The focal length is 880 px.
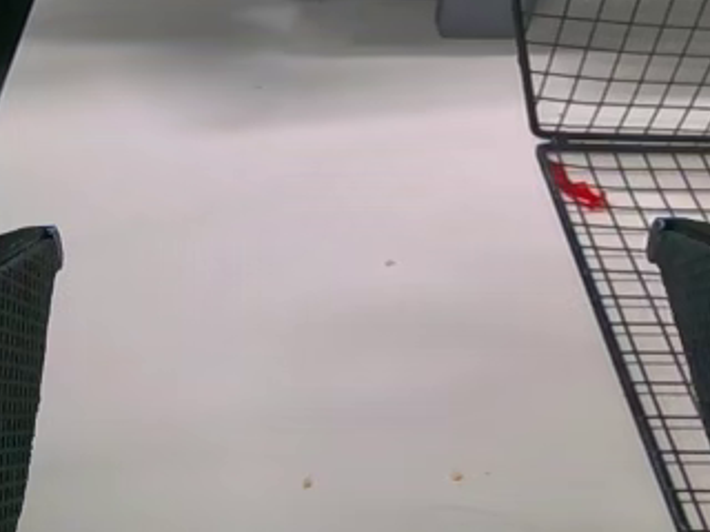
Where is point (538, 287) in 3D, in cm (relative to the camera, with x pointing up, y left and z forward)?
(-0.7, -6.2, 30.8)

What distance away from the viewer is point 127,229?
0.312m

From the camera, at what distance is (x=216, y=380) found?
0.870 feet

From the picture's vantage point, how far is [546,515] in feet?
0.803

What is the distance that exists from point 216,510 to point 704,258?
0.560 ft

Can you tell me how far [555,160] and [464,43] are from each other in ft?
0.322

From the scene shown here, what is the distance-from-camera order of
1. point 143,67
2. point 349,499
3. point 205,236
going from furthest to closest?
1. point 143,67
2. point 205,236
3. point 349,499

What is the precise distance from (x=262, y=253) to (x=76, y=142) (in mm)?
101

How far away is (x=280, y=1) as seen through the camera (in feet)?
1.467

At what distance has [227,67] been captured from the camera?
1.307 feet

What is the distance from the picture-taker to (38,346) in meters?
0.092

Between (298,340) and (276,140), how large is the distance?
110 millimetres

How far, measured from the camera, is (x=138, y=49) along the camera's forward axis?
40.4 centimetres

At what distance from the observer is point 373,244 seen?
1.039 feet

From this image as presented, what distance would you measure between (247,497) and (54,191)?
151 millimetres

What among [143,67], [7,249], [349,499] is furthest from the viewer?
[143,67]

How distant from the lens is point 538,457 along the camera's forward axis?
0.257m

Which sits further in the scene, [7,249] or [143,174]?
[143,174]

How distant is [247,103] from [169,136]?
0.135 ft

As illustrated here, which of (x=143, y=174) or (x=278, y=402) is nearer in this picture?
(x=278, y=402)

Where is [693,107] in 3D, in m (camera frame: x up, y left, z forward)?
(0.071, -0.150, 0.400)

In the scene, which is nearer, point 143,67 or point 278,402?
point 278,402

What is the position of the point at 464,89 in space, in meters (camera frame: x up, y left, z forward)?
(0.081, -0.049, 0.398)
